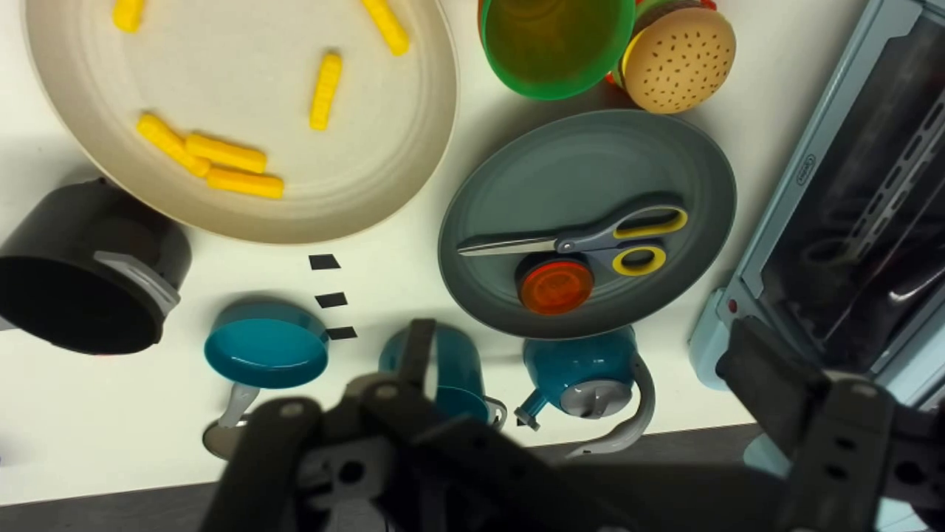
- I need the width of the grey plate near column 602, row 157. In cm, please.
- 24.9 cm wide.
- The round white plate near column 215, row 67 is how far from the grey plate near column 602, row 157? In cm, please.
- Estimated: 28.3 cm.
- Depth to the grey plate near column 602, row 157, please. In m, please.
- The depth is 0.429 m.
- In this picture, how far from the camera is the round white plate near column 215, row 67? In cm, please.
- Close to 35.3 cm.
